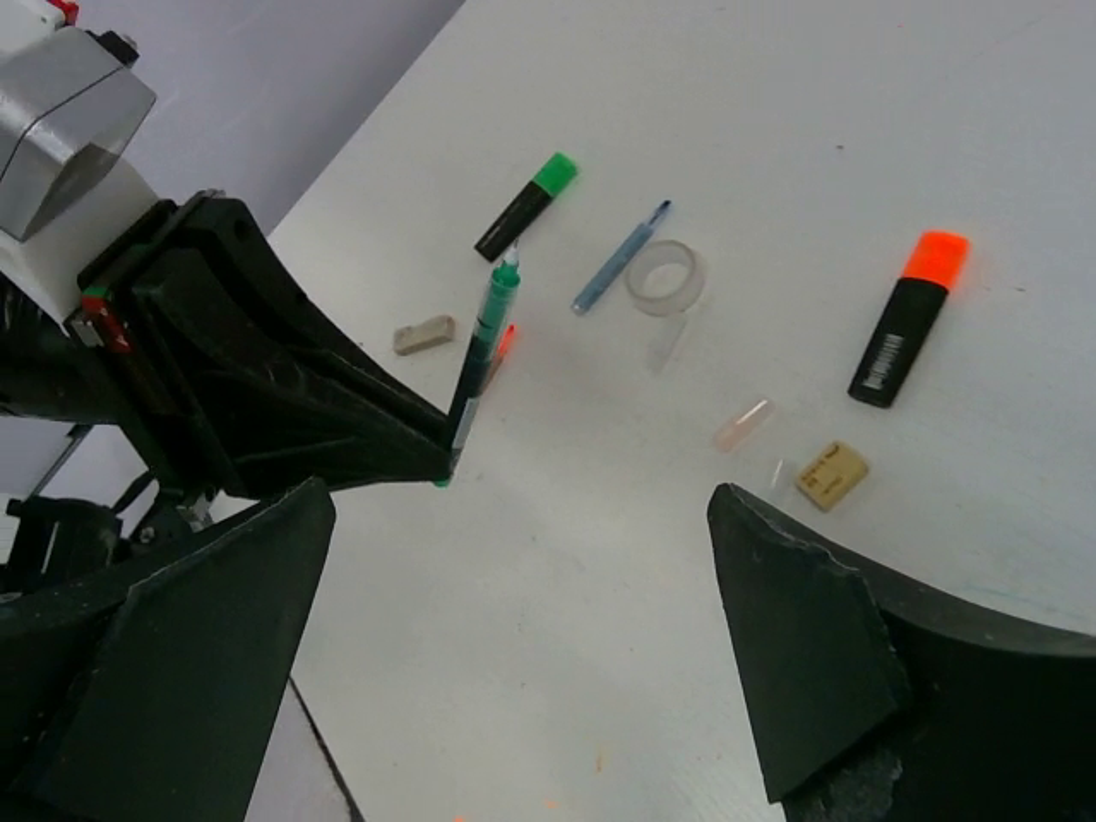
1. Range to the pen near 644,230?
about 48.7 centimeters
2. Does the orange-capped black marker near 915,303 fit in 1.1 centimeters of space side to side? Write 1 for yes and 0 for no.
0
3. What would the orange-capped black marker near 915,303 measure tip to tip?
about 10.7 centimeters
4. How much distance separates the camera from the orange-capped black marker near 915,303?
about 36.6 centimeters
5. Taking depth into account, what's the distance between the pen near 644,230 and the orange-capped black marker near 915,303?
about 19.4 centimeters
